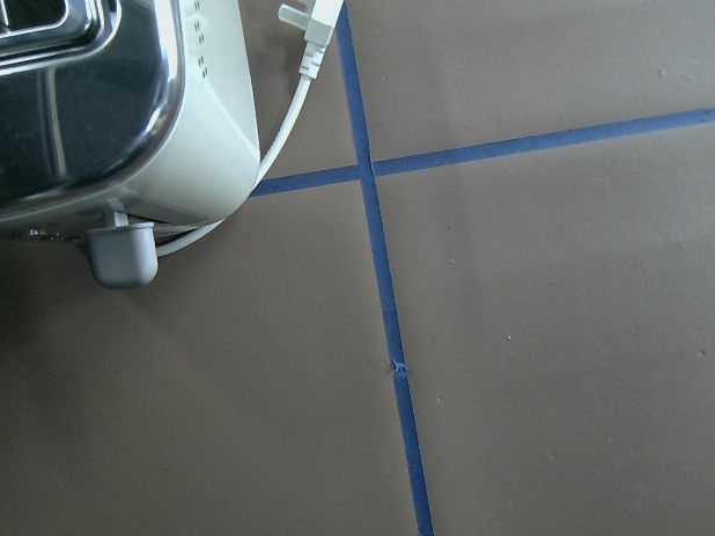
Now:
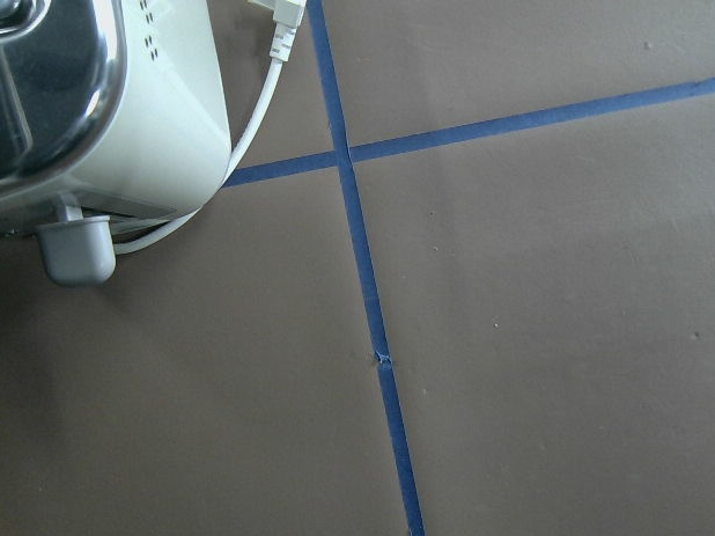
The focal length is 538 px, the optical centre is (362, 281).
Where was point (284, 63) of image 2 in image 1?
[312, 80]
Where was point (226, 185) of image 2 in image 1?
[253, 195]
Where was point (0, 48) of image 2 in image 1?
[70, 65]
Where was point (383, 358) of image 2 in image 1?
[399, 366]
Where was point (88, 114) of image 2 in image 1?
[148, 129]
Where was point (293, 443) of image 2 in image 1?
[309, 447]
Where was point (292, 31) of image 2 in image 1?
[321, 50]
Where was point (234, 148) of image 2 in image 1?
[262, 160]
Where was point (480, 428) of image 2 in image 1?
[491, 438]
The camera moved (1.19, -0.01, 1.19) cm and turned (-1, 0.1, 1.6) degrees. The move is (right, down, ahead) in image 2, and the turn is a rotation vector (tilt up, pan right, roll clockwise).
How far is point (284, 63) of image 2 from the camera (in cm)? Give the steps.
Match in image 1: (312, 80)
Lens distortion: small
Without the rotation = (312, 80) rotated by (1, -0.1, -1.6) degrees = (305, 71)
Shift in x = 305 - 284 = 21 px
Pixels from centre = 305 - 362 = -57 px
Depth = (focal length · move right - pixels from centre · move ahead) / shift = (538 · 1.19 - (-57) · 1.19) / 21 = (640.22 - (-67.83)) / 21 = 708.05 / 21 = 33.7 cm
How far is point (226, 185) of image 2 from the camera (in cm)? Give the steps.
Match in image 1: (253, 195)
Lens distortion: small
Without the rotation = (253, 195) rotated by (1, -0.1, -1.6) degrees = (249, 188)
Shift in x = 249 - 226 = 23 px
Pixels from centre = 249 - 362 = -113 px
Depth = (focal length · move right - pixels from centre · move ahead) / shift = (538 · 1.19 - (-113) · 1.19) / 23 = (640.22 - (-134.47)) / 23 = 774.69 / 23 = 33.7 cm
